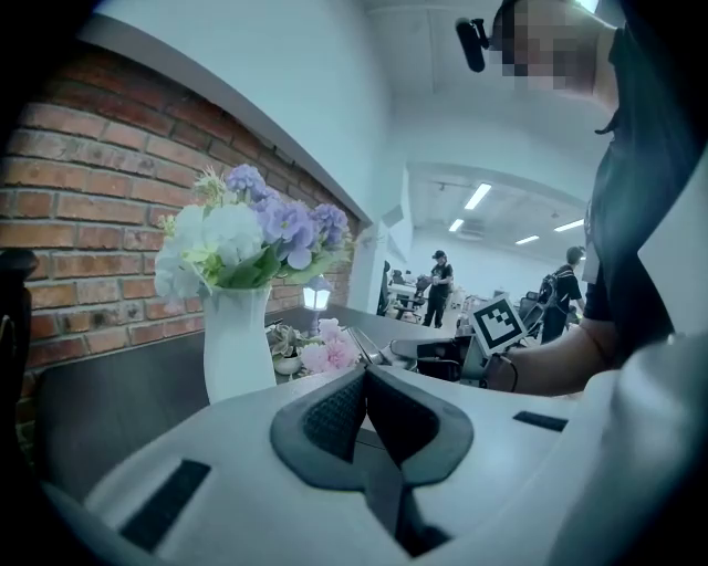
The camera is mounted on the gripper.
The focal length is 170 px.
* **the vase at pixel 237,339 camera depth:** 0.5 feet.
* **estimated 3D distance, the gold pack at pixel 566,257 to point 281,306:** Gold pack not visible.
